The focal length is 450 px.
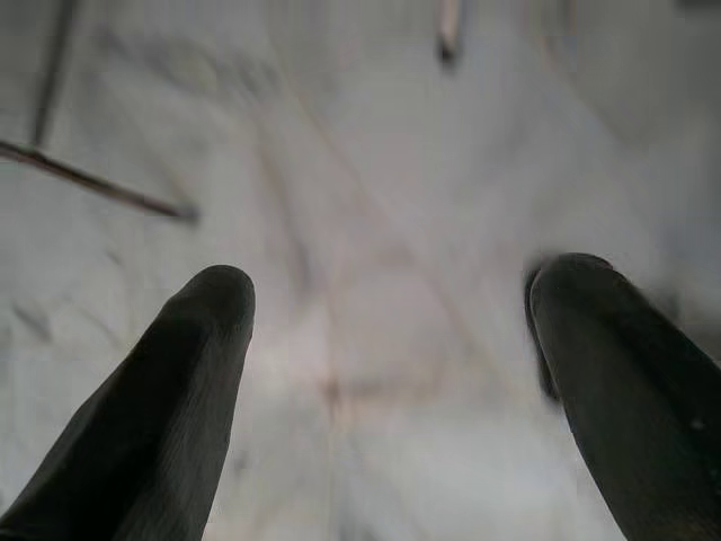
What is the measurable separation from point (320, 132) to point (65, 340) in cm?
62.7

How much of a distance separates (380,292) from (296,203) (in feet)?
0.594

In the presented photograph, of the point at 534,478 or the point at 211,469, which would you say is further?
the point at 534,478

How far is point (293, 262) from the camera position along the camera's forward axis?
671 millimetres

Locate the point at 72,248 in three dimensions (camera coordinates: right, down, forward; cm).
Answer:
(-54.2, -4.7, 82.2)

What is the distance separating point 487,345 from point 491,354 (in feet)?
0.043

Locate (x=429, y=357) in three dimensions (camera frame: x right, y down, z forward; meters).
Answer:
(0.088, 0.115, 0.620)

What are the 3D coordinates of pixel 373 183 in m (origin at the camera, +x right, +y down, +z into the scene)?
(0.011, -0.125, 0.625)

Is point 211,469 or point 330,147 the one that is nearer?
point 211,469

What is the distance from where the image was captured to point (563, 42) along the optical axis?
549 millimetres

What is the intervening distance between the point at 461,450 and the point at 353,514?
195 millimetres

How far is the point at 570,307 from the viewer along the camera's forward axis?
8.4 centimetres

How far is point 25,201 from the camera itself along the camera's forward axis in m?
0.846

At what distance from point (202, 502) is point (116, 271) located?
838 mm

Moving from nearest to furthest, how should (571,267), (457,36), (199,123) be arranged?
1. (571,267)
2. (457,36)
3. (199,123)

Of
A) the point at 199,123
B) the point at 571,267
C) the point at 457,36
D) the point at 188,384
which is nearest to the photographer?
the point at 188,384

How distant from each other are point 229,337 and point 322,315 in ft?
1.913

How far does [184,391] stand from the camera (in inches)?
2.46

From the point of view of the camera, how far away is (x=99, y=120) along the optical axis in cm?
82.2

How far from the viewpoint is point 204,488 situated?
0.074 metres

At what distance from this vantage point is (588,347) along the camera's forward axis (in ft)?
0.256

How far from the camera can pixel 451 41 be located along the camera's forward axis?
1.823 feet

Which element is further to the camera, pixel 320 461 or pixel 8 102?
pixel 8 102
